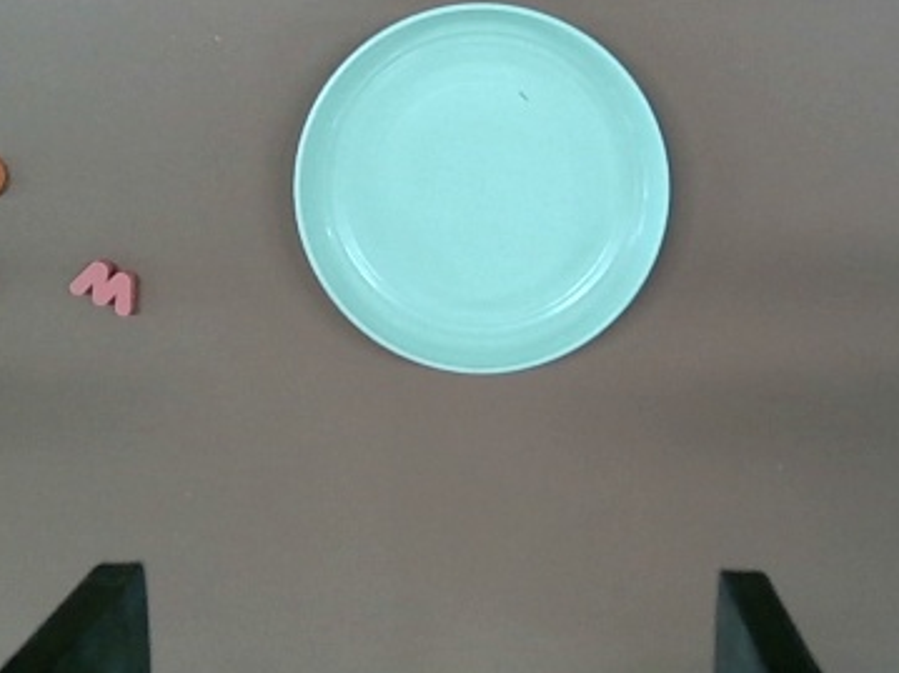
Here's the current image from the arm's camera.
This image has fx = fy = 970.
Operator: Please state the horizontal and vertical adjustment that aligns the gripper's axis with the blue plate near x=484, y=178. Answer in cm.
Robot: right by 0.3, then up by 5.0
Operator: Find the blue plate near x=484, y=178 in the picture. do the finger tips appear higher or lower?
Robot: lower
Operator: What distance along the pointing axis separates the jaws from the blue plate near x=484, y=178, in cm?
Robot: 37.6
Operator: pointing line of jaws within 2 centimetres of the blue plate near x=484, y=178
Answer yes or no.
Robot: no
